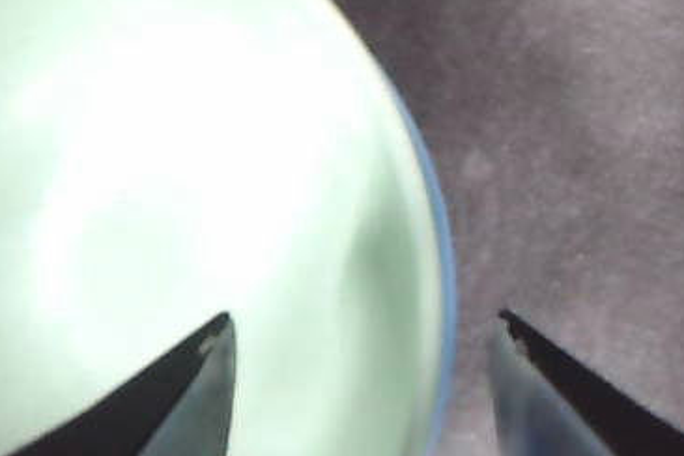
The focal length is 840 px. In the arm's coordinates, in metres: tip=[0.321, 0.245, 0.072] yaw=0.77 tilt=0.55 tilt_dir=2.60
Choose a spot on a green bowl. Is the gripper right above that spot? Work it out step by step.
Green bowl: at (71, 122)
Where the gripper would land: (382, 330)
Offset right in the picture ~ -0.073 m
Offset up in the picture ~ 0.044 m
Picture right, in the arm's axes = (cos(yaw), sin(yaw)) = (cos(0.77), sin(0.77)) = (0.718, 0.696)
Picture up, in the arm's axes = (-sin(yaw), cos(yaw)) = (-0.696, 0.718)
Move = offset right * picture right + offset up * picture up = -0.073 * (0.718, 0.696) + 0.044 * (-0.696, 0.718) = (-0.083, -0.019) m
New position = tip + move = (0.321, 0.245) + (-0.083, -0.019) = (0.238, 0.226) m
Distance to move = sqrt((-0.083)**2 + (-0.019)**2) = 0.085 m
Lined up (within 0.02 m)? 0.085 >= 0.02, so no
